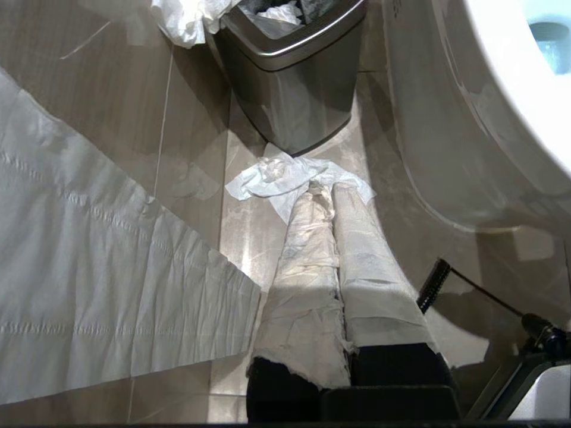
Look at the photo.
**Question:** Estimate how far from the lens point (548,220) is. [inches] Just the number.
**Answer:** 13.9

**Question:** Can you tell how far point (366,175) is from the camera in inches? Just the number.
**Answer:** 28.2

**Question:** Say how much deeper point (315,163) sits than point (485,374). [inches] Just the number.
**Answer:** 5.3

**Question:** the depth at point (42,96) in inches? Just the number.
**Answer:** 10.8

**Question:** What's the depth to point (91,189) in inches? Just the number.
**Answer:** 6.4

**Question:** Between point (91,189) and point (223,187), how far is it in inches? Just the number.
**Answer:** 23.0

